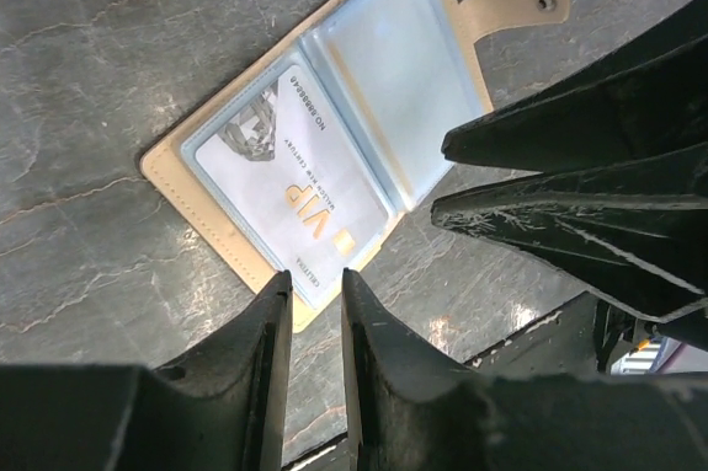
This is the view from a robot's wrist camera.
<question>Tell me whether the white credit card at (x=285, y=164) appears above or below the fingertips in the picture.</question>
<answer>above</answer>
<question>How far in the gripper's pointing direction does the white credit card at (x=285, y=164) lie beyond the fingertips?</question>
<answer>2.4 in</answer>
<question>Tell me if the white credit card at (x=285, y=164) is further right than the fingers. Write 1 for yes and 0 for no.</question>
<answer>0</answer>
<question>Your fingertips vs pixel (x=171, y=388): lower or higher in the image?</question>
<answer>higher</answer>
